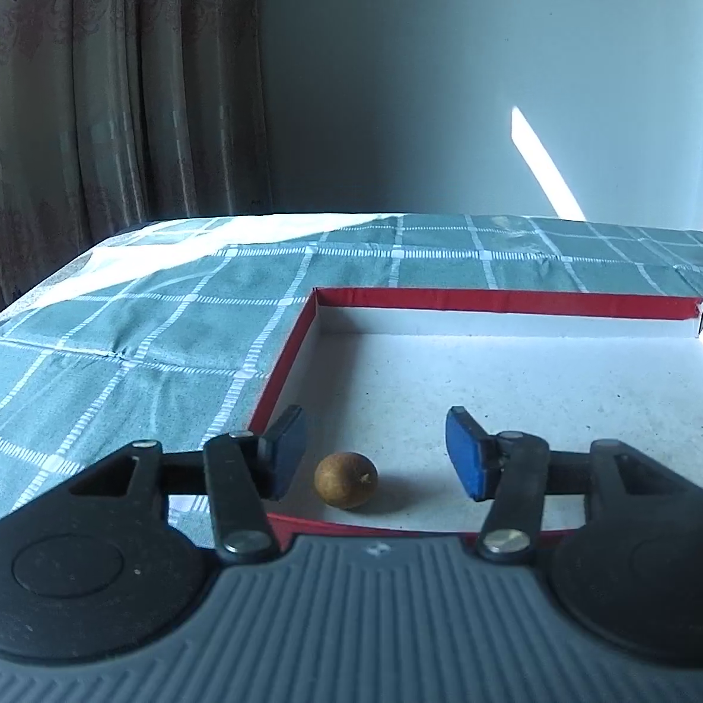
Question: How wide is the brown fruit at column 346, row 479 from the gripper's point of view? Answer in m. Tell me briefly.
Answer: Close to 0.028 m.

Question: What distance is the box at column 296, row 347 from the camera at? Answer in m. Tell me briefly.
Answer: Estimated at 0.262 m.

